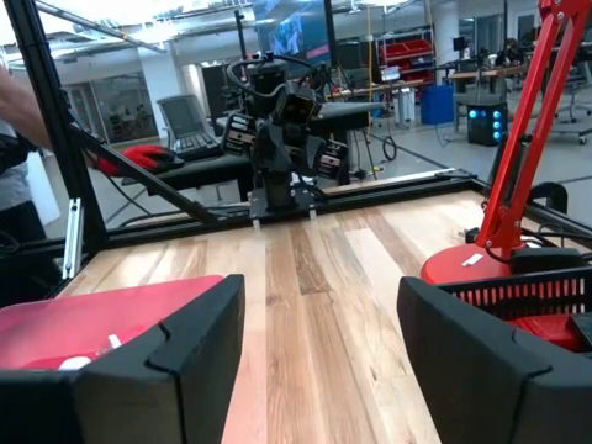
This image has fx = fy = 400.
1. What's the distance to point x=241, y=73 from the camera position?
633 mm.
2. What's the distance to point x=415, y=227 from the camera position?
645 mm.
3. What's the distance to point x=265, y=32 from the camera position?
1436 mm.
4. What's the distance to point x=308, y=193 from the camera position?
791 mm.
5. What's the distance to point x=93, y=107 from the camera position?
4816 mm.
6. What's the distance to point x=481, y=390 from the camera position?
68 mm.
